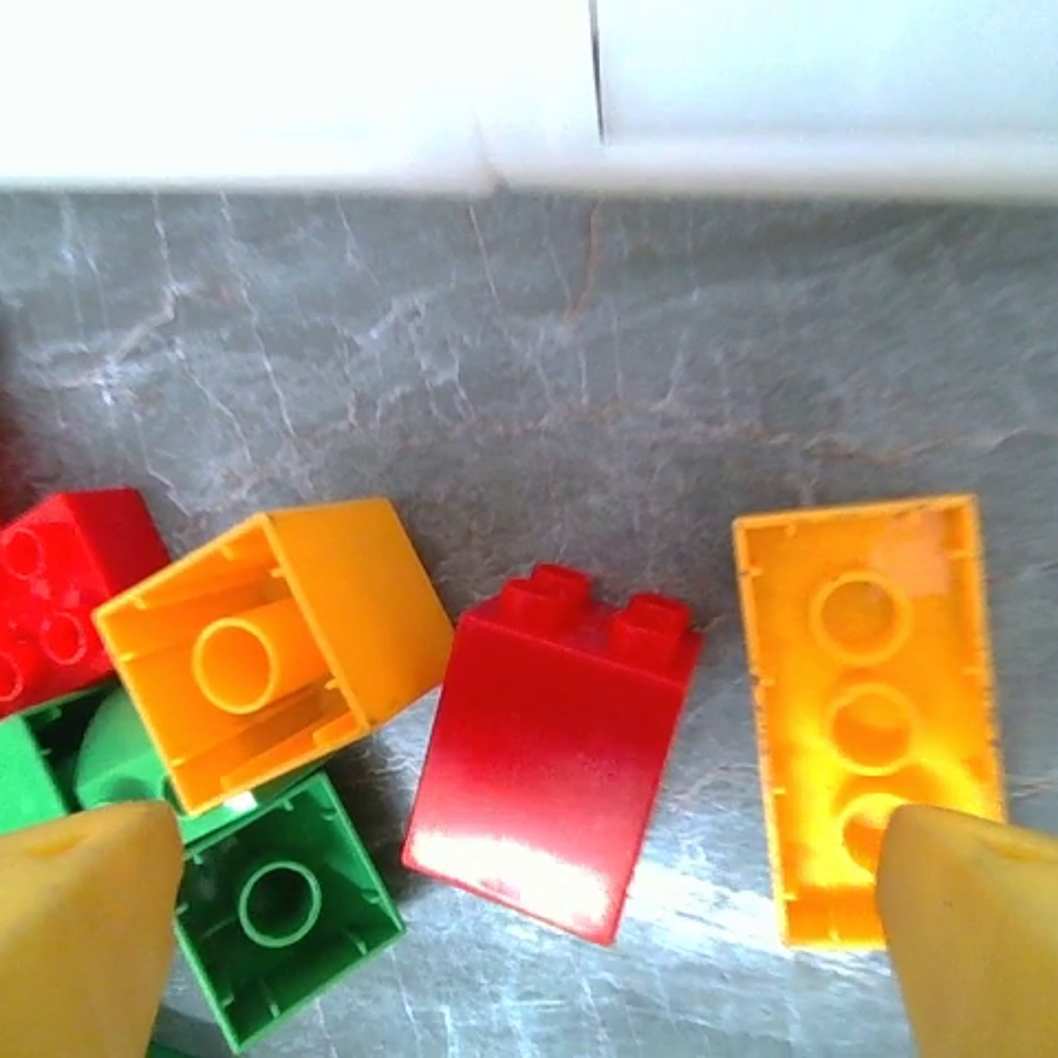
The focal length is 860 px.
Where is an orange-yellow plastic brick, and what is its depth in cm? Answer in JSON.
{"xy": [860, 596], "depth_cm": 12.3}
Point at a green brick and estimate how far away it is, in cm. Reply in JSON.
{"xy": [283, 898], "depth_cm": 14.8}
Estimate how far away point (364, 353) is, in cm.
15.1
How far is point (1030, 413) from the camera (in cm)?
12.4
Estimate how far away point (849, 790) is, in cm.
12.5
